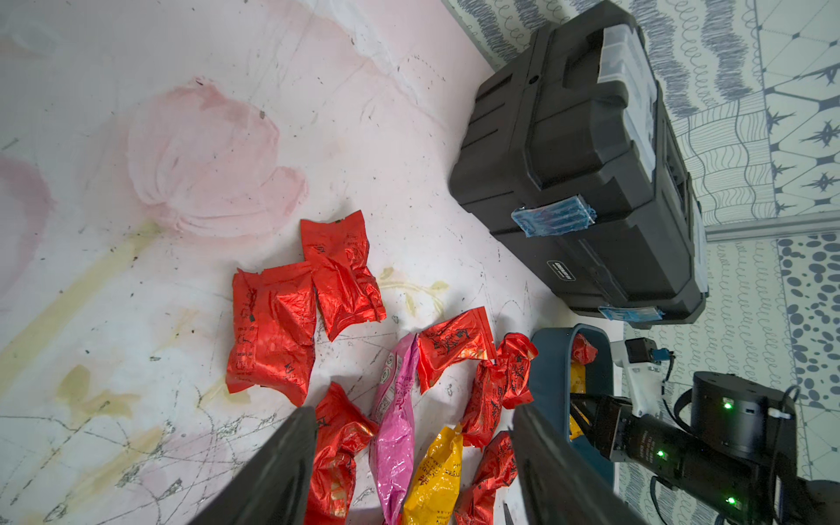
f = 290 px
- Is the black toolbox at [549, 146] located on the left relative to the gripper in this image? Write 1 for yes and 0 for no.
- 0
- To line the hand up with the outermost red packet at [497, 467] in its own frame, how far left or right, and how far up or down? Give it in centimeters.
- Go 9.5 cm to the right and 26.7 cm down.
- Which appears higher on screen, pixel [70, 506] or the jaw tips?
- In the photo, the jaw tips appear higher than pixel [70, 506].
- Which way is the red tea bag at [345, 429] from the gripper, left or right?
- From what I can see, left.
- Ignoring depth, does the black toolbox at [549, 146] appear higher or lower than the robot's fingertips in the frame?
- The black toolbox at [549, 146] is higher in the frame.
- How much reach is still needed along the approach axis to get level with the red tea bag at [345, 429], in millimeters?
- It's 81 mm.
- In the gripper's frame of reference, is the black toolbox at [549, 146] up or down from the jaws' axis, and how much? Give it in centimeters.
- The up/down offset of the black toolbox at [549, 146] from the tool axis, in gripper coordinates, is 5.1 cm up.
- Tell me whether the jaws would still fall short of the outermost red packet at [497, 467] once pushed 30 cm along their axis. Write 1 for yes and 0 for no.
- 0
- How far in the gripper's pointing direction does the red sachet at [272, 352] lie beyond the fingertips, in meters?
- 0.086 m in the pointing direction.
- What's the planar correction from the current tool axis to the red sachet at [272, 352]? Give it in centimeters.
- The in-plane displacement from the gripper axis to the red sachet at [272, 352] amounts to 9.5 cm to the left and 5.5 cm down.
